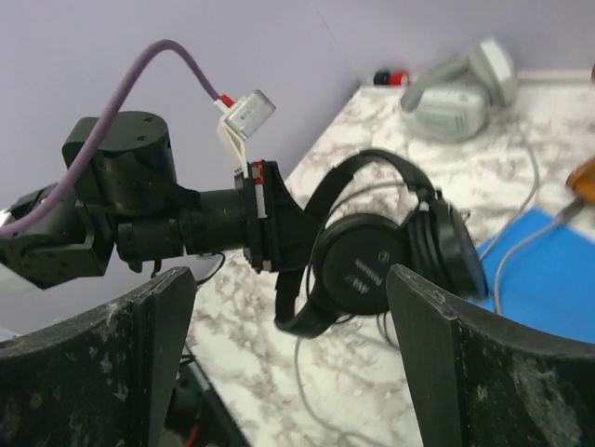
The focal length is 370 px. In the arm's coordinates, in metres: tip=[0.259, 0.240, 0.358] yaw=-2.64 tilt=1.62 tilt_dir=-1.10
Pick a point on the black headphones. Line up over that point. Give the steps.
Black headphones: at (356, 250)
Going straight down, the gripper lands at: (495, 444)
Offset right in the picture ≈ 0.002 m
Offset up in the picture ≈ 0.058 m
Picture right, in the arm's axes = (cos(yaw), sin(yaw)) = (cos(-2.64), sin(-2.64)) = (-0.877, -0.481)
Picture up, in the arm's axes = (-sin(yaw), cos(yaw)) = (0.481, -0.877)
Move = offset right × picture right + offset up × picture up = 0.002 × (-0.877, -0.481) + 0.058 × (0.481, -0.877) = (0.026, -0.052) m
Target = tip + move = (0.259, 0.240) + (0.026, -0.052) = (0.285, 0.188) m
Distance to move = √(0.026² + (-0.052)²) = 0.058 m
Lined up before the move (within 0.02 m)? 0.058 ≥ 0.02, so no
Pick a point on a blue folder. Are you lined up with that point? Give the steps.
Blue folder: at (548, 278)
Going straight down, the gripper lands at: (495, 444)
Offset right in the picture ≈ 0.113 m
Offset up in the picture ≈ 0.146 m
Picture right, in the arm's axes = (cos(yaw), sin(yaw)) = (cos(-2.64), sin(-2.64)) = (-0.877, -0.481)
Picture up, in the arm's axes = (-sin(yaw), cos(yaw)) = (0.481, -0.877)
Move = offset right × picture right + offset up × picture up = 0.113 × (-0.877, -0.481) + 0.146 × (0.481, -0.877) = (-0.029, -0.182) m
Target = tip + move = (0.259, 0.240) + (-0.029, -0.182) = (0.230, 0.058) m
Distance to move = √((-0.029)² + (-0.182)²) = 0.184 m
Lined up (within 0.02 m)? 0.184 ≥ 0.02, so no
